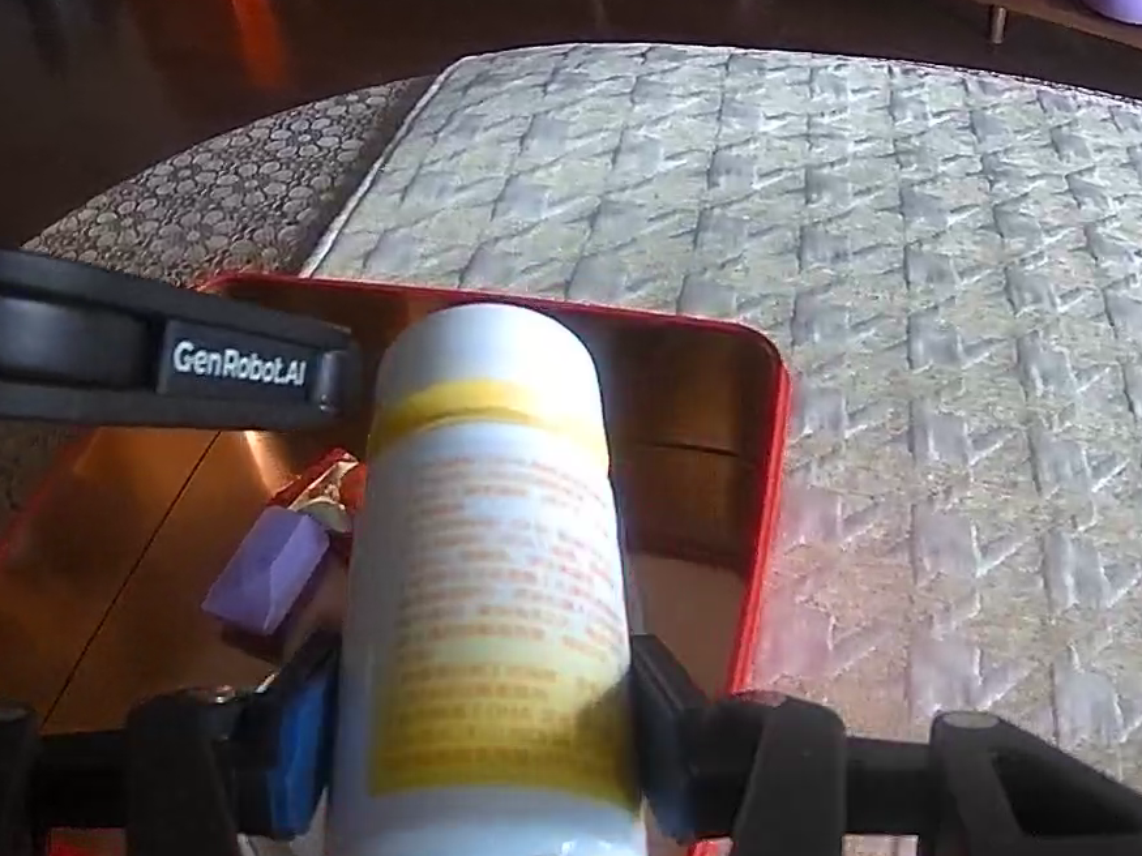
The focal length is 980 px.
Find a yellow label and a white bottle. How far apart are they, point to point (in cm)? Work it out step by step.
Yellow label: pixel (505, 664), depth ≈ 10.9 cm
White bottle: pixel (483, 800), depth ≈ 9.7 cm
Gap in the image plane ≈ 1.2 cm
Depth gap = 10.9 − 9.7 = 1.2 cm
Distance = √(gap in the image plane² + depth gap²) = √(1.2² + 1.2²) = 1.7 cm
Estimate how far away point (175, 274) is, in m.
0.423
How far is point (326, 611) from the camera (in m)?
0.276
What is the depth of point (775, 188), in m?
0.405
